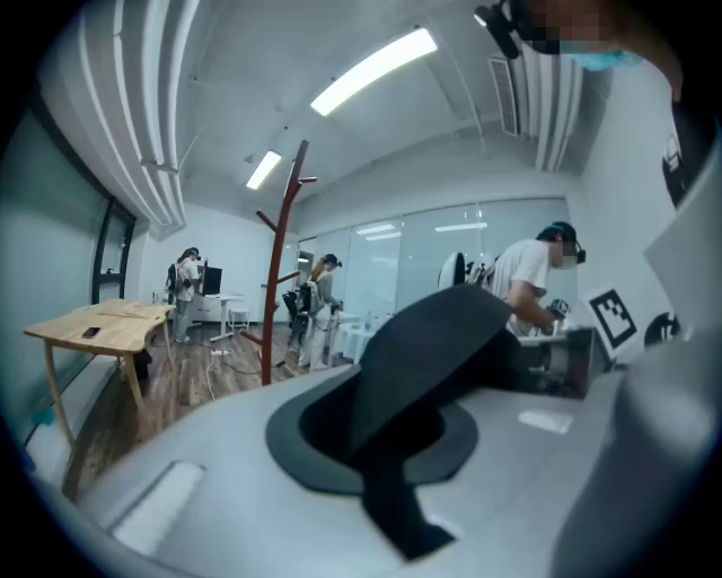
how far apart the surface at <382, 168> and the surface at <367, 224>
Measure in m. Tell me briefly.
About 1.22 meters apart.

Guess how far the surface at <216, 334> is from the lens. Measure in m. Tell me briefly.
I'd say 2.69 meters.

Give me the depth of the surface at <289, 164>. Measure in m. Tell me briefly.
It's roughly 2.86 meters from the lens.

